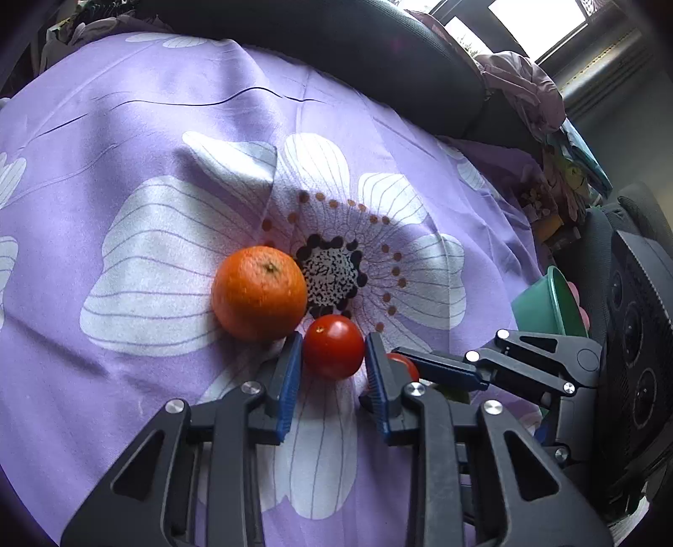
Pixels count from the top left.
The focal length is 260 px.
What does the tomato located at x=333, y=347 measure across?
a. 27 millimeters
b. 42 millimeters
a
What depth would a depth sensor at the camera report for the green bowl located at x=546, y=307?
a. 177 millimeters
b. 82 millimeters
a
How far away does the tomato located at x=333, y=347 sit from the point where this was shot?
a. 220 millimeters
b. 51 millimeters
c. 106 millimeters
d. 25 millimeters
c
